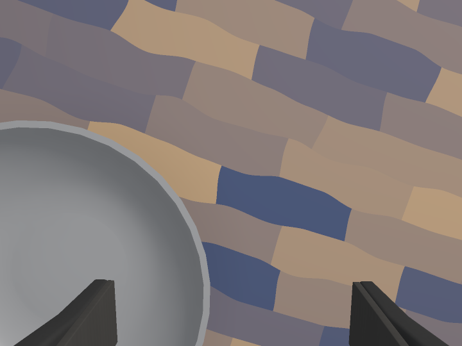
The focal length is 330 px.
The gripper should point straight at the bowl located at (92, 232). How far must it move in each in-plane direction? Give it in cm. 7.7 cm to the left, 0.3 cm up
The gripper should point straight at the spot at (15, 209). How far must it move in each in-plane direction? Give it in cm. 11.7 cm to the left, 1.7 cm up
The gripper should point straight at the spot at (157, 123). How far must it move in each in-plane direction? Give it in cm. 4.3 cm to the left, 6.3 cm up
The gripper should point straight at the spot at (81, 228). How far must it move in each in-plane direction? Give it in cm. 8.3 cm to the left, 0.6 cm up
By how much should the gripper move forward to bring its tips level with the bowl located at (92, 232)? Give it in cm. ~7.1 cm
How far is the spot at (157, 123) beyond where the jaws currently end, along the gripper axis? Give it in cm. ~8.4 cm
